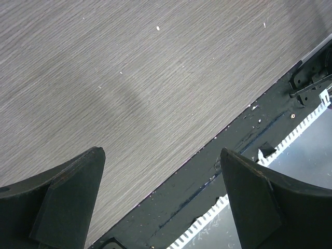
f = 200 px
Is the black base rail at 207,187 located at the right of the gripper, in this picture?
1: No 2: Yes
2

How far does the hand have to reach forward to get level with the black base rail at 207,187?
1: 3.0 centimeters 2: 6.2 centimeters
2

